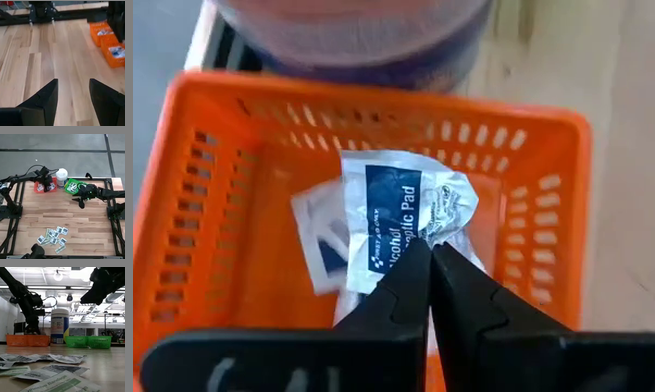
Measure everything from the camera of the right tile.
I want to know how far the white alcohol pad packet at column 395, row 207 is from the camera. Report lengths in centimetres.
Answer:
around 10.6 cm
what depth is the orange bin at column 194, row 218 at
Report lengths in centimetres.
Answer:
around 14.0 cm
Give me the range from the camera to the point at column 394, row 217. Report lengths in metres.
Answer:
around 0.106 m
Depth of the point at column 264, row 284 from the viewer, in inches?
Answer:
around 6.5 in
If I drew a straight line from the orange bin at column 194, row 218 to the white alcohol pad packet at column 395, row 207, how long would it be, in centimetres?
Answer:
around 8.6 cm
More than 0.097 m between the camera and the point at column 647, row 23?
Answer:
yes
